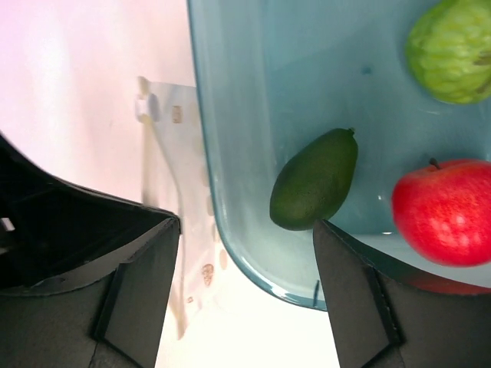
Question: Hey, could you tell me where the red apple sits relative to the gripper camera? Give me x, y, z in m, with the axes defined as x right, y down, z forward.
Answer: (0.124, 0.009, 0.192)

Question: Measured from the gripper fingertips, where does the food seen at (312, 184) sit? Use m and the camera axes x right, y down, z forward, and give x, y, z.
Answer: (0.050, -0.022, 0.077)

